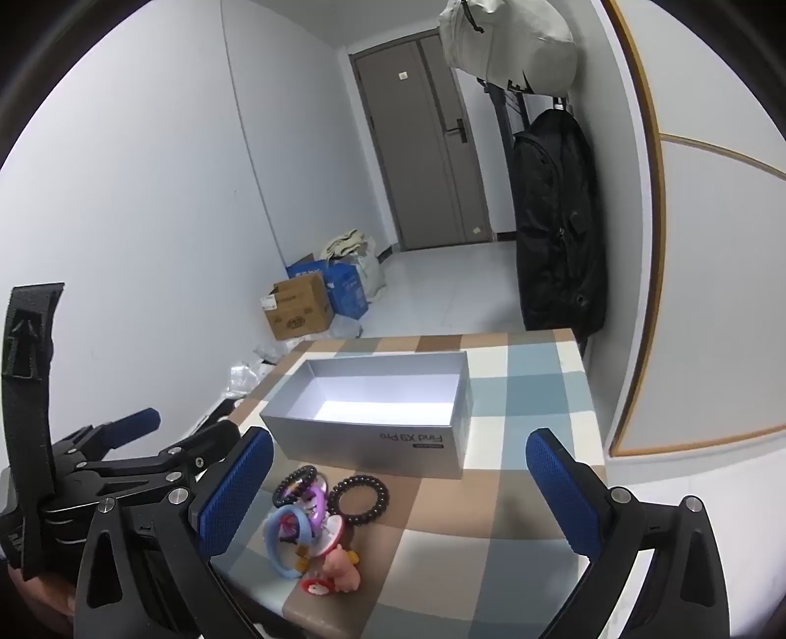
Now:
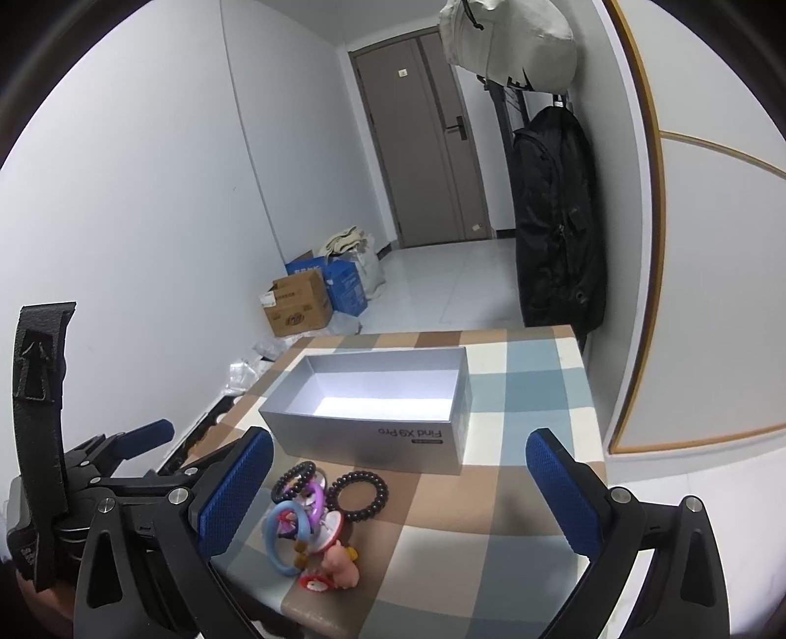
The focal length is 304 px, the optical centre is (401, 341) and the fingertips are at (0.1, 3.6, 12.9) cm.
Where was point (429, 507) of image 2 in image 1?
[430, 511]
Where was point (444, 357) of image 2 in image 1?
[445, 361]
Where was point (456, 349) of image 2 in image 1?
[457, 353]
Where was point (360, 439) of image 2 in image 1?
[361, 443]
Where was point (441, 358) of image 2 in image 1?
[442, 362]
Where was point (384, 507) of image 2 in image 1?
[385, 510]
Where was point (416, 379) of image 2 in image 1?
[417, 383]
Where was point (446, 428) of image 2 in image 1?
[447, 432]
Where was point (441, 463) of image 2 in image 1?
[442, 467]
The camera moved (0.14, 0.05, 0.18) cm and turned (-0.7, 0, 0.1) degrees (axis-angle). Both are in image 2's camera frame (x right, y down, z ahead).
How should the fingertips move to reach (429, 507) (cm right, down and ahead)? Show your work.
In image 1: (430, 511)
Lens distortion: too large to triangulate
Depth by eye: about 20.7 cm
Right of the camera: about 2.2 cm
Down from the camera: about 12.7 cm
From the fingertips = (right, down, depth) - fingertips = (2.2, 12.7, 20.7) - (0.1, 3.6, 12.9) = (2.1, 9.1, 7.8) cm
Between the fingers? no
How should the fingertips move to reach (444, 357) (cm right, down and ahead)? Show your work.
In image 1: (445, 361)
Lens distortion: small
With the camera's turn undone = (445, 361) rotated by (0.7, 0, -0.1) degrees = (445, 357)
Shift in x = 445 - 444 = 1 px, too small to triangulate
Depth by eye: about 28.7 cm
Right of the camera = (x - centre x) * depth / focal length = (444 - 401) * 28.7 / 304 = 4.1 cm
Down from the camera = (y - centre y) * depth / focal length = (357 - 341) * 28.7 / 304 = 1.5 cm
From the fingertips = (right, down, depth) - fingertips = (4.1, 1.5, 28.7) - (0.1, 3.6, 12.9) = (4.0, -2.1, 15.8) cm
Between the fingers? no
